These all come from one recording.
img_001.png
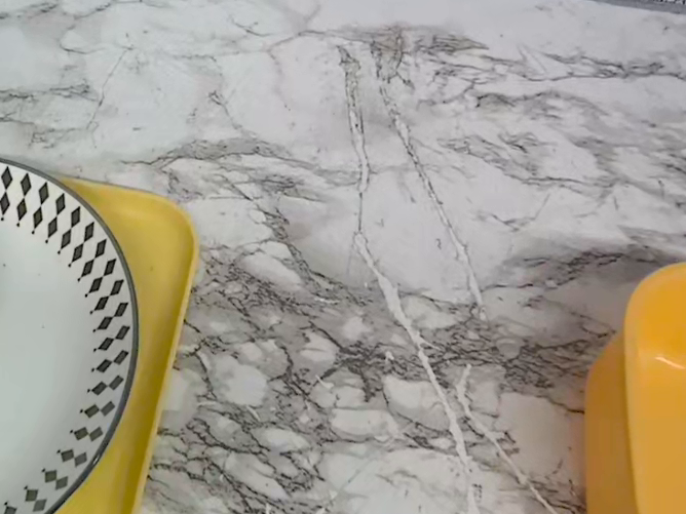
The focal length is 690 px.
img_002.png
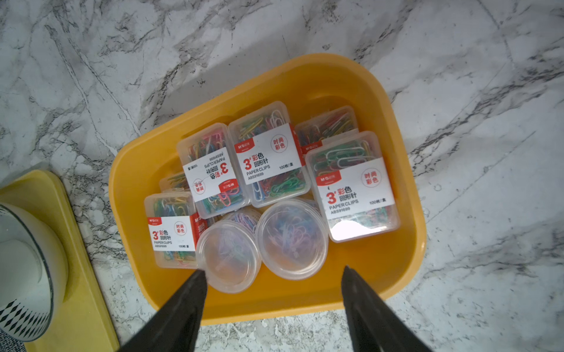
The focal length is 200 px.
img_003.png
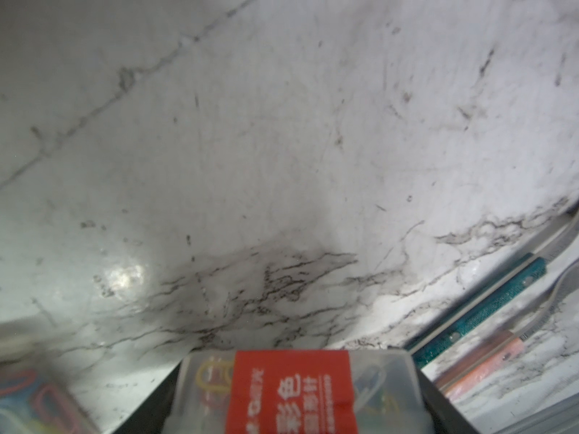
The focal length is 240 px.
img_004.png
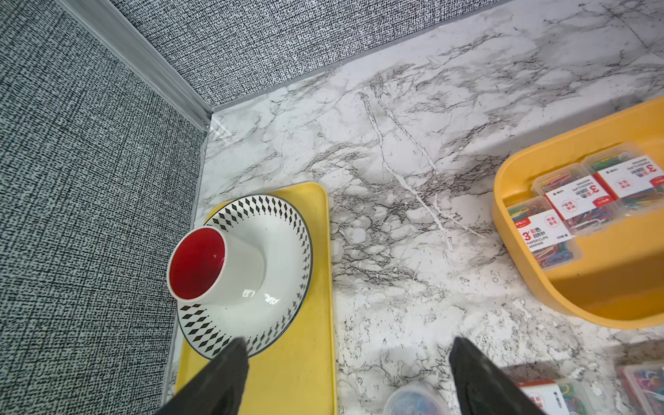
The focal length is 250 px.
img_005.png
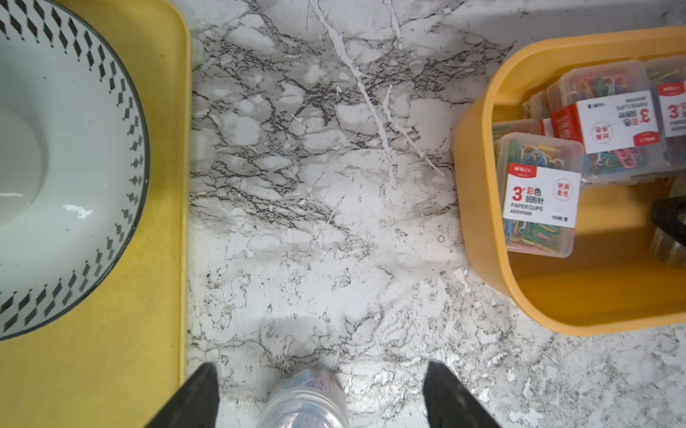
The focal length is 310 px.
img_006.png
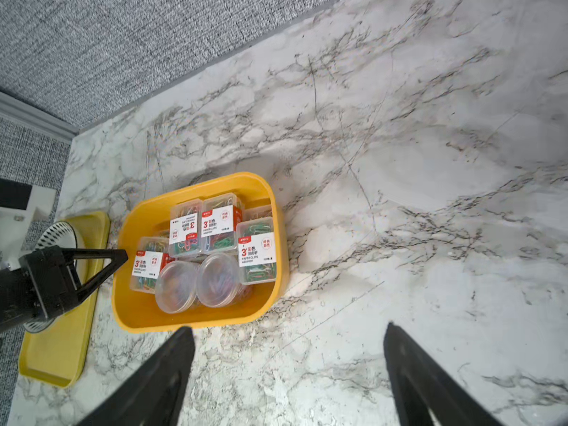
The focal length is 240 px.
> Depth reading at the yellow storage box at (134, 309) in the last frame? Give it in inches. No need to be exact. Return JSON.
{"answer_in": 13}
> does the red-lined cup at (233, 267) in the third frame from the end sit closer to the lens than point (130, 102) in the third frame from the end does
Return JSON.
{"answer": true}
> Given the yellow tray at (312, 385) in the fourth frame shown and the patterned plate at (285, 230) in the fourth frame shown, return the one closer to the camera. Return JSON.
{"answer": "yellow tray"}
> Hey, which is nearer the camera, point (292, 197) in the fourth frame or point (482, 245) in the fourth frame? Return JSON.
{"answer": "point (482, 245) in the fourth frame"}
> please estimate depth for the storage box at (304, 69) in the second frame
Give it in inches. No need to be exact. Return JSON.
{"answer_in": 5}
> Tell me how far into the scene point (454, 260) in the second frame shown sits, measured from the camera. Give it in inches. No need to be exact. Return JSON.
{"answer_in": 7}
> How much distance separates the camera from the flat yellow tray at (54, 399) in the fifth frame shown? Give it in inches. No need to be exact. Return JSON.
{"answer_in": 8}
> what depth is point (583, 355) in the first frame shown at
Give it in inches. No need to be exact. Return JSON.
{"answer_in": 16}
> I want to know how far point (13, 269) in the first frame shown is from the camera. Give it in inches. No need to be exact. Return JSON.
{"answer_in": 13}
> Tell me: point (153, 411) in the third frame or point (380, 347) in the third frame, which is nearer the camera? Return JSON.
{"answer": "point (153, 411) in the third frame"}
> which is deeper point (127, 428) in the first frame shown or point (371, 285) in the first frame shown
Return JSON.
{"answer": "point (371, 285) in the first frame shown"}
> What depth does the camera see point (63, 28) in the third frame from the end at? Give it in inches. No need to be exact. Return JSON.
{"answer_in": 15}
